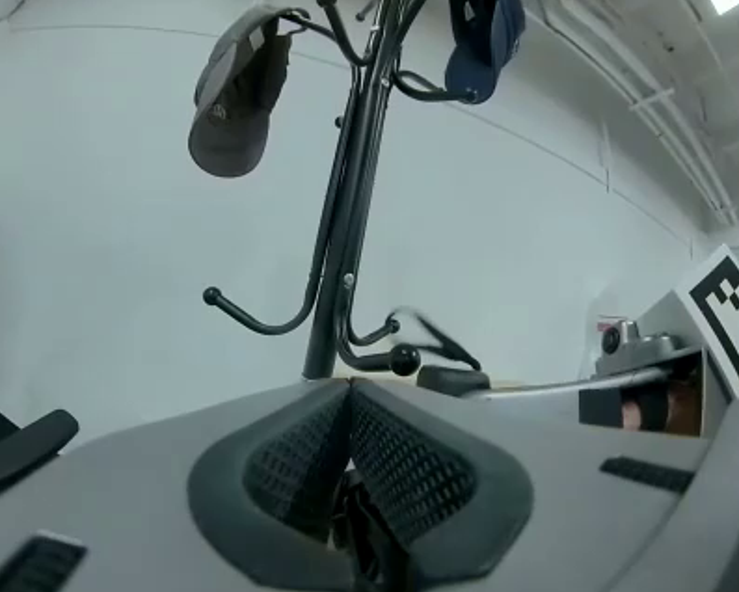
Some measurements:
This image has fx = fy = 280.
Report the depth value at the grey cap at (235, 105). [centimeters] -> Approximately 34.0 centimeters.
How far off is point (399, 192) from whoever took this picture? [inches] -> 49.1 inches or so.
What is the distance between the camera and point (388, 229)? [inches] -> Point (388, 229) sits about 48.7 inches away.
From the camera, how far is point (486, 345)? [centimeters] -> 145.3 centimeters, roughly.
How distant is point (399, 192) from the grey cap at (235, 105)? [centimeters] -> 99.1 centimeters or so.
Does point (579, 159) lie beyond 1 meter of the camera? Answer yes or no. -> yes
